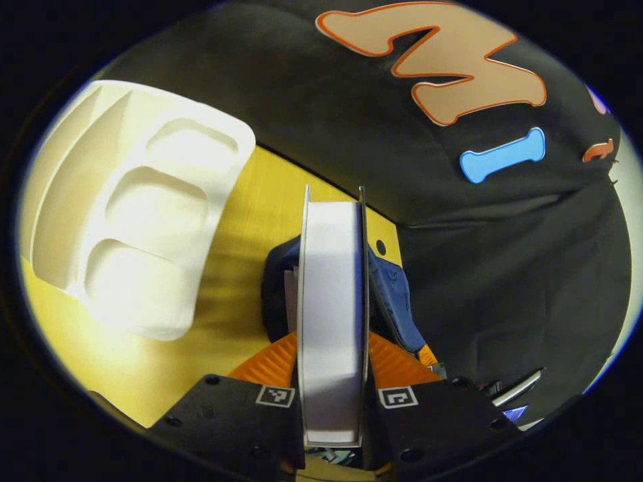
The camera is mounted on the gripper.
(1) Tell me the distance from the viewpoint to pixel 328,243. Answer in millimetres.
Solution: 127 mm
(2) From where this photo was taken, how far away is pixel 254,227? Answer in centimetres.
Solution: 36.0 cm
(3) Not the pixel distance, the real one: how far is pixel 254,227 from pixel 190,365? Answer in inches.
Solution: 11.0 in
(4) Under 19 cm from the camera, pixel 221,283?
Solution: No
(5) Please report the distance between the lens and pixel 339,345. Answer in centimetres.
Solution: 10.1 cm
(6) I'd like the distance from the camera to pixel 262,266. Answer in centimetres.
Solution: 35.1 cm
